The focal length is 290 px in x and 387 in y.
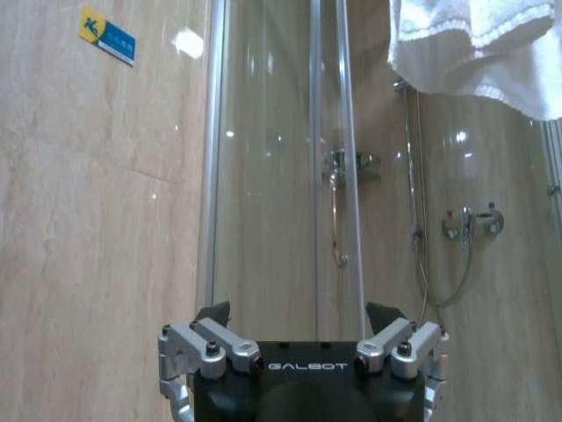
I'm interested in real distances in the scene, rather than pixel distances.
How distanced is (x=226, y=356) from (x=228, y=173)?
714 millimetres

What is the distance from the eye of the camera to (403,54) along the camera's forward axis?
1.831 ft

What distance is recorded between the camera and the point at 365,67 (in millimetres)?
1515

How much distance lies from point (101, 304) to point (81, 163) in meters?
0.232

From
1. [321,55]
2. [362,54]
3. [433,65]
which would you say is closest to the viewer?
[433,65]

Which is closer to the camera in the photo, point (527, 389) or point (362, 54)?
point (527, 389)

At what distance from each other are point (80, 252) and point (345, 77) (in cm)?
63.0

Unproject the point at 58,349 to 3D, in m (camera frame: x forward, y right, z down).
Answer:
(0.549, -0.437, 0.193)

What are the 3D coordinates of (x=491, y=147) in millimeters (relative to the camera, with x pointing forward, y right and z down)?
(1090, 801, -202)

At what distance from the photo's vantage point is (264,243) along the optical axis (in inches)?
26.84

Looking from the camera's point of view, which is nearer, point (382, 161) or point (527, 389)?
point (527, 389)

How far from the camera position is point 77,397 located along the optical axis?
1.850ft

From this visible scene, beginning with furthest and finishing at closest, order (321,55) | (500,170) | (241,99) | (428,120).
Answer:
(428,120) → (500,170) → (241,99) → (321,55)

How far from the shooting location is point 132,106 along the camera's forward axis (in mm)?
708

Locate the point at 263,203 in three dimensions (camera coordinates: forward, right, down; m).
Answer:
(0.703, -0.049, -0.025)

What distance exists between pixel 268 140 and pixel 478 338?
956 mm

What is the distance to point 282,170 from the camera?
67.9 cm

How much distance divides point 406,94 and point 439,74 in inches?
33.98

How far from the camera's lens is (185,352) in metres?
0.137

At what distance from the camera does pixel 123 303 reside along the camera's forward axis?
645 mm

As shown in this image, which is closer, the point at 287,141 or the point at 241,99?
the point at 287,141

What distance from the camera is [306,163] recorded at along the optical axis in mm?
633

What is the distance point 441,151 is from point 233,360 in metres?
1.312
